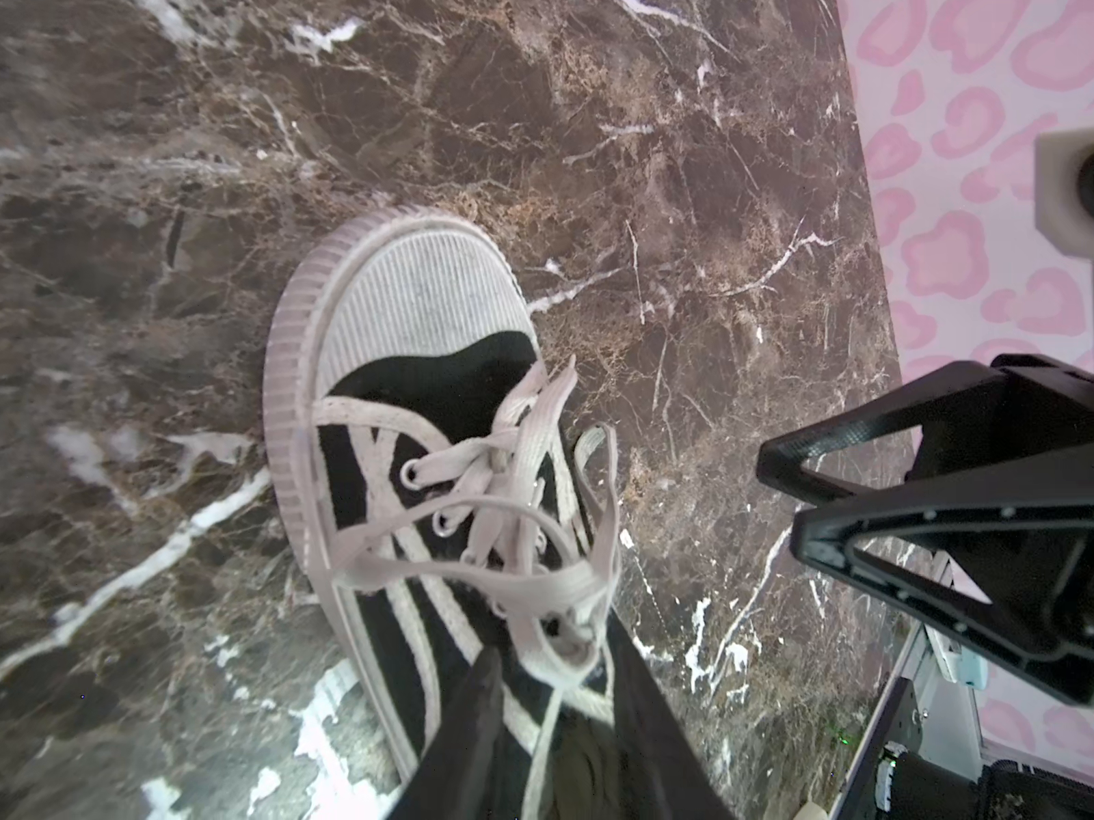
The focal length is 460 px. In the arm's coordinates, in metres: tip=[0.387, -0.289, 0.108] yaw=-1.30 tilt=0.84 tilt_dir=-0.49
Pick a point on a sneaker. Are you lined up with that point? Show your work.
Sneaker: at (452, 534)
Where the gripper would land if it went straight down: (454, 620)
Gap right in the image ≈ 0.003 m
Gap up in the image ≈ 0.021 m
Image right, in the arm's axes = (cos(yaw), sin(yaw)) = (cos(-1.30), sin(-1.30)) = (0.267, -0.964)
Image up, in the arm's axes = (-sin(yaw), cos(yaw)) = (0.964, 0.267)
Move = gap right × image right + gap up × image up = 0.003 × (0.267, -0.964) + 0.021 × (0.964, 0.267) = (0.021, 0.003) m
Target = tip + move = (0.387, -0.289) + (0.021, 0.003) = (0.408, -0.286) m
Length of the move = √(0.021² + 0.003²) = 0.021 m
Lined up (within 0.02 m)? 0.021 ≥ 0.02, so no
